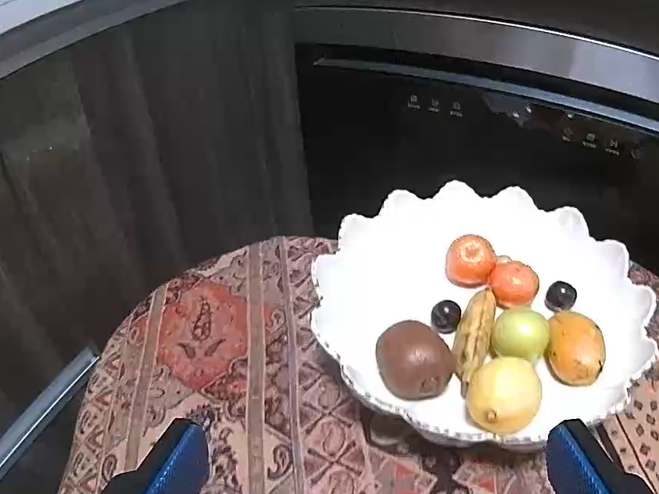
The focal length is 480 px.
Compared with 10 cm, is the kiwi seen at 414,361 wider?
1. Yes 2. No
-> 2
what's the camera-frame offset from the yellow fruit seen at 506,389 to the kiwi seen at 414,361 (left/right, up/down, forward/back)?
1. right: 6 cm; up: 2 cm; forward: 3 cm 2. left: 6 cm; up: 2 cm; forward: 3 cm
-> 2
